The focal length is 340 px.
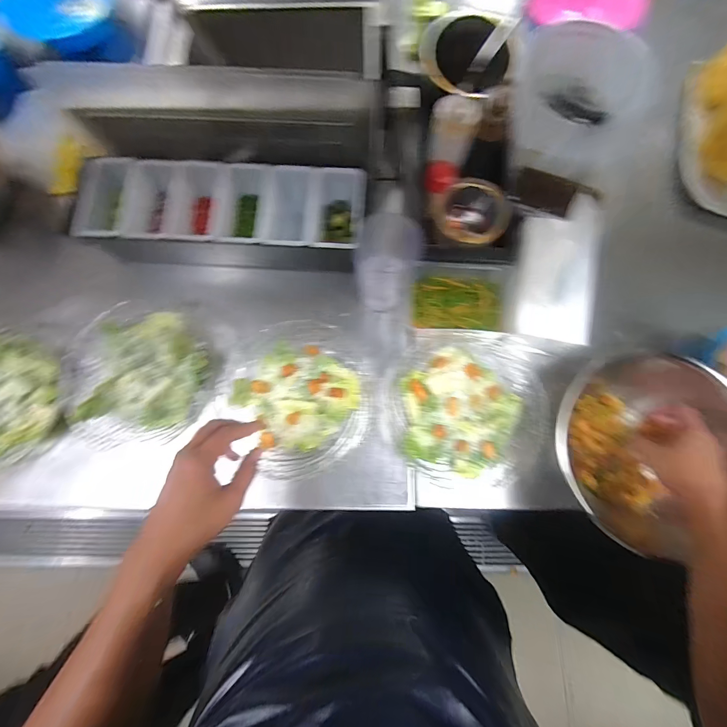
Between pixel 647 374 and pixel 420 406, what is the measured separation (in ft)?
1.378

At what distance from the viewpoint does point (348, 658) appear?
0.304 m

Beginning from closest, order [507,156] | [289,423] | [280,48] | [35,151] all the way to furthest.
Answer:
[289,423]
[507,156]
[35,151]
[280,48]

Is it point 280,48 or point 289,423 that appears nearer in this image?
point 289,423

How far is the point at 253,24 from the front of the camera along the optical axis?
30.03 inches

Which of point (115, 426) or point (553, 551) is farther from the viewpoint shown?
point (553, 551)

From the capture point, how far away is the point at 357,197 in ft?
1.795

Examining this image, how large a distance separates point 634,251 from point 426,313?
1.752 feet

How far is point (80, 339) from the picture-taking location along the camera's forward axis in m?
0.543

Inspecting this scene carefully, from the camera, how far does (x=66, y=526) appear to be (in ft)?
5.750

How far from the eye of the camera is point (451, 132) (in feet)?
1.712

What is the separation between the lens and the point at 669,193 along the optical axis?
0.678 metres

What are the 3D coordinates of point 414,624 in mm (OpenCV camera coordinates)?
(53, 268, 349)

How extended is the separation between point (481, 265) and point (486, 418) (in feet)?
0.865

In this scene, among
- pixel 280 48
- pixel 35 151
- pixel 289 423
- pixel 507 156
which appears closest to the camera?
pixel 289 423

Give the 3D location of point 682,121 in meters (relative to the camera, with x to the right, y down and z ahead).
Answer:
(0.651, -0.493, 0.692)

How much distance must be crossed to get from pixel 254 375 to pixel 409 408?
0.848 feet

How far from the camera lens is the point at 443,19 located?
23.00 inches

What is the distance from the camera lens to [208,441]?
0.357m

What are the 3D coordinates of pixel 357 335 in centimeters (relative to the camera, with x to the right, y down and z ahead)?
(-1.1, -5.0, 60.9)

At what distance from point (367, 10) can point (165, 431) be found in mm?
1006

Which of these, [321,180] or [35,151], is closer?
[321,180]

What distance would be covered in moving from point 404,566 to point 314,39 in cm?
115.1
